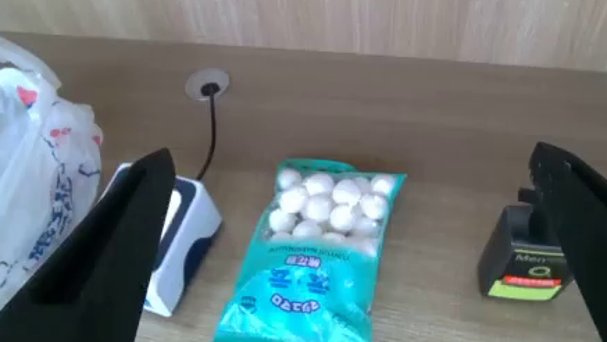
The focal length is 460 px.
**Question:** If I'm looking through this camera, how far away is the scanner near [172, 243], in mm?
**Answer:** 397 mm

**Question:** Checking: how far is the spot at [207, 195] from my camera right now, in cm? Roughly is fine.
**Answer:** 44 cm

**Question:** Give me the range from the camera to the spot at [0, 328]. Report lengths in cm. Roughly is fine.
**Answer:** 7 cm

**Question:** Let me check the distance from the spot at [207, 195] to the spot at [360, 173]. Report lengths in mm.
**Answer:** 160 mm

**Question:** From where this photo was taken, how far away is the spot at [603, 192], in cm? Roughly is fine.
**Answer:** 9 cm

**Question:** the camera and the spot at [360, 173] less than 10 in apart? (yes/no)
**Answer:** No

